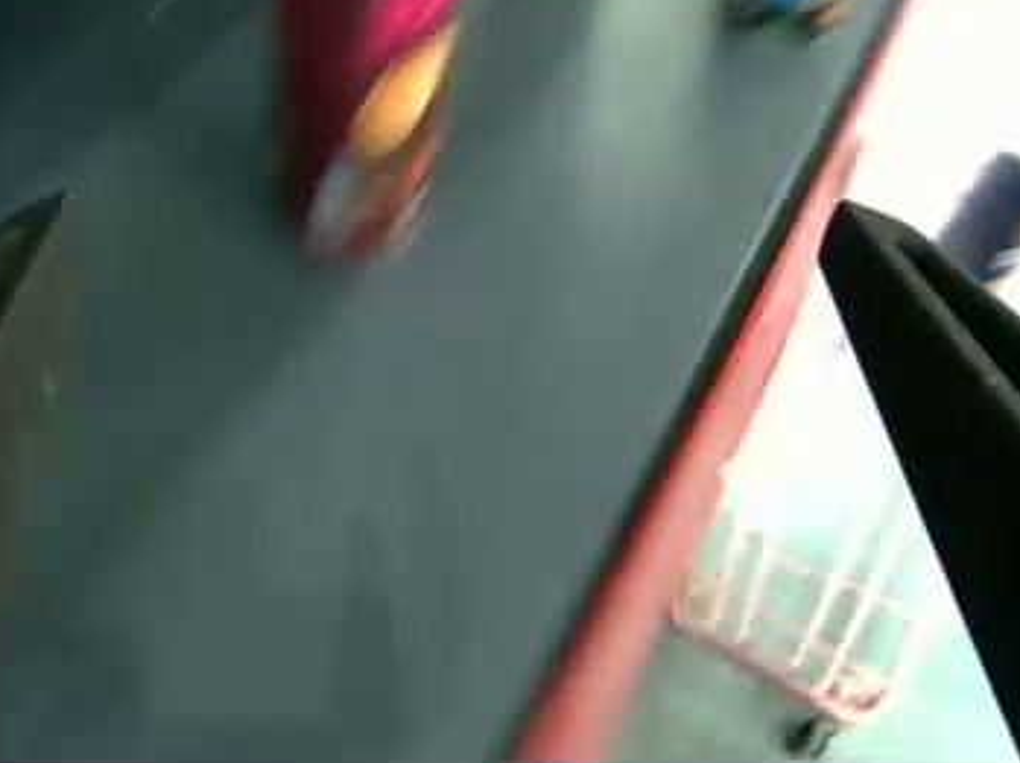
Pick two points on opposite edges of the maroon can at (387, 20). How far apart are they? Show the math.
Physical size ≈ 6.1 cm
Edges: (279, 20), (457, 20)
Size in the image = 457 - 279 = 178 px
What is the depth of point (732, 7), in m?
0.525
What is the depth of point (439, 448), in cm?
34.8
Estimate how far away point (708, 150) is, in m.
0.455
